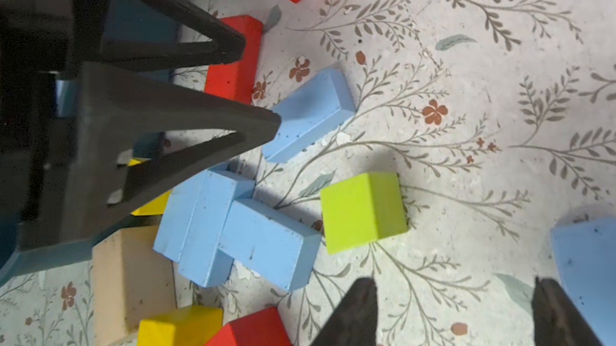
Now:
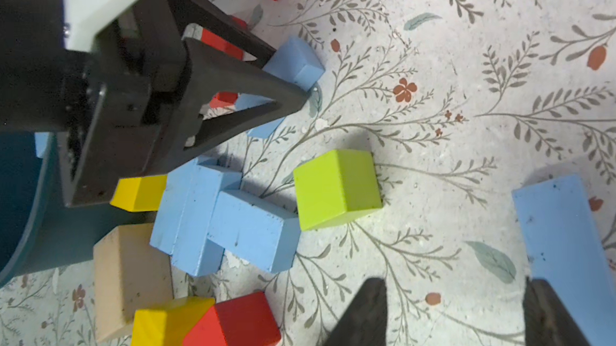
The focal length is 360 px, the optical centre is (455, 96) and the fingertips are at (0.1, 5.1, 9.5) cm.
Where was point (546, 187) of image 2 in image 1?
[587, 231]
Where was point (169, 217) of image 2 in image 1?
[176, 223]
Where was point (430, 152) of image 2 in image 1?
[459, 179]
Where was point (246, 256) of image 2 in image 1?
[259, 269]
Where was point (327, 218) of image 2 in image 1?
[356, 243]
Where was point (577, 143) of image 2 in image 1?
[615, 185]
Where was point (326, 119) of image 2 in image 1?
[348, 134]
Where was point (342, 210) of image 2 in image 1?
[373, 237]
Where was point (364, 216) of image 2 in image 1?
[387, 238]
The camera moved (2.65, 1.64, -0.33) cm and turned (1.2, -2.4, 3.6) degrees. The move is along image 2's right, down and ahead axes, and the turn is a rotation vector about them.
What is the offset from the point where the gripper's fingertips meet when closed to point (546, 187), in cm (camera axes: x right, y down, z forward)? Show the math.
Same point in image 1: (587, 231)
Lens distortion: small
Without the rotation = (587, 231) rotated by (-1.2, 2.4, -3.6) degrees = (614, 233)
Parallax in x = 614 - 546 = 68 px
Pixels from centre = 614 - 455 = 159 px
Depth = (focal length * move right - pixels from centre * move ahead) / parallax = (360 * 2.65 - 159 * (-0.33)) / 68 = (954 - (-52.47)) / 68 = 1006.47 / 68 = 14.8 cm
Right of the camera ≈ 3.8 cm
Down from the camera ≈ 3.5 cm
From the fingertips = (right, down, depth) - fingertips = (3.8, 3.5, 14.8) - (0.1, 5.1, 9.5) = (3.7, -1.6, 5.3) cm
Between the fingers? no
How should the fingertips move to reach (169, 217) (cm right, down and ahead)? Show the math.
Same point in image 1: (176, 223)
Lens distortion: small
Without the rotation = (176, 223) rotated by (-1.2, 2.4, -3.6) degrees = (206, 244)
Parallax in x = 206 - 169 = 37 px
Pixels from centre = 206 - 455 = -249 px
Depth = (focal length * move right - pixels from centre * move ahead) / parallax = (360 * 2.65 - (-249) * (-0.33)) / 37 = (954 - 82.17) / 37 = 871.83 / 37 = 23.6 cm
Right of the camera ≈ -18.8 cm
Down from the camera ≈ 7.5 cm
From the fingertips = (right, down, depth) - fingertips = (-18.8, 7.5, 23.6) - (0.1, 5.1, 9.5) = (-18.9, 2.4, 14.1) cm
Between the fingers? no
